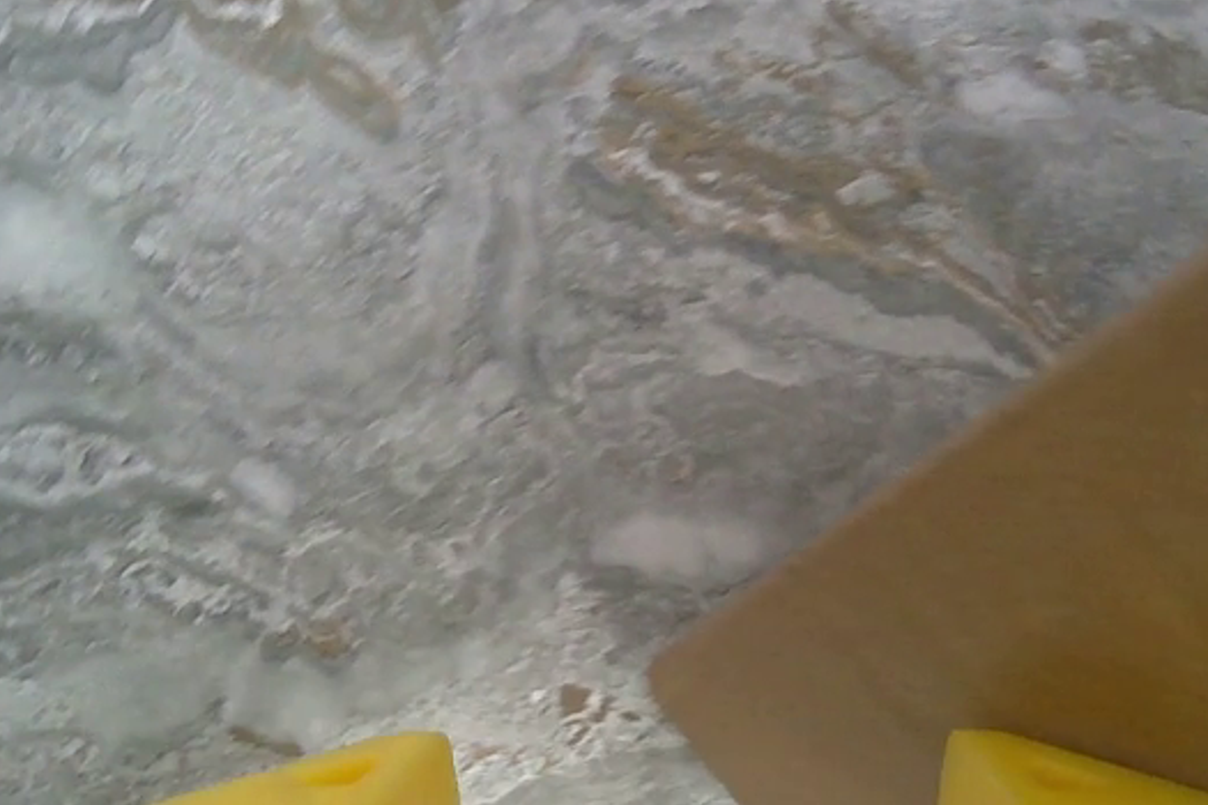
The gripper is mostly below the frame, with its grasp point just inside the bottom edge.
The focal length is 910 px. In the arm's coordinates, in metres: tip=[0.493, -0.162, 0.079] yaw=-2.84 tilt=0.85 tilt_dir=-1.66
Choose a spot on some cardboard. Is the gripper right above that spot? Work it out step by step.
Cardboard: at (1147, 573)
Going straight down, the gripper lands at: (548, 766)
Offset right in the image ~ 0.022 m
Offset up in the image ~ 0.017 m
Image right, in the arm's axes = (cos(yaw), sin(yaw)) = (cos(-2.84), sin(-2.84)) = (-0.955, -0.297)
Image up, in the arm's axes = (-sin(yaw), cos(yaw)) = (0.297, -0.955)
Move = offset right * image right + offset up * image up = 0.022 * (-0.955, -0.297) + 0.017 * (0.297, -0.955) = (-0.016, -0.023) m
Target = tip + move = (0.493, -0.162) + (-0.016, -0.023) = (0.477, -0.185) m
Length of the move = sqrt((-0.016)**2 + (-0.023)**2) = 0.028 m
Lined up (within 0.02 m)? 0.028 >= 0.02, so no
